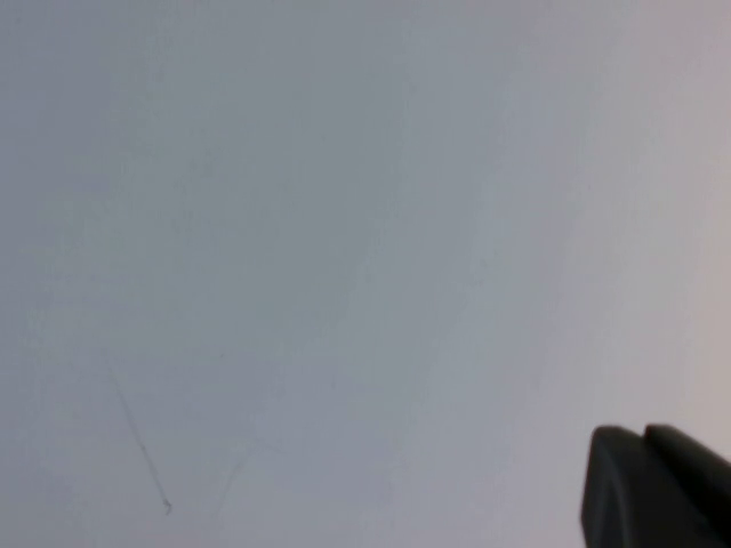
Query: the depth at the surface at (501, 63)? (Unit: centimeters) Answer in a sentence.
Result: From the lens, the surface at (501, 63) is about 55.5 cm away.
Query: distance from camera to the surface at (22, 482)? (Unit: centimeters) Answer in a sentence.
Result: The depth of the surface at (22, 482) is 55.4 cm.
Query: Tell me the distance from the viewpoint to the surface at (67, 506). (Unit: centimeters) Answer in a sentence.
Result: The surface at (67, 506) sits 55.7 cm from the camera.
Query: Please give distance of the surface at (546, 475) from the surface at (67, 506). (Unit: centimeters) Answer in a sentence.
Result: The 3D distance between the surface at (546, 475) and the surface at (67, 506) comes to 39.3 cm.
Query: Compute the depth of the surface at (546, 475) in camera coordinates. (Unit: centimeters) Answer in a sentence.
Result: The distance between the lens and the surface at (546, 475) is 59.3 cm.
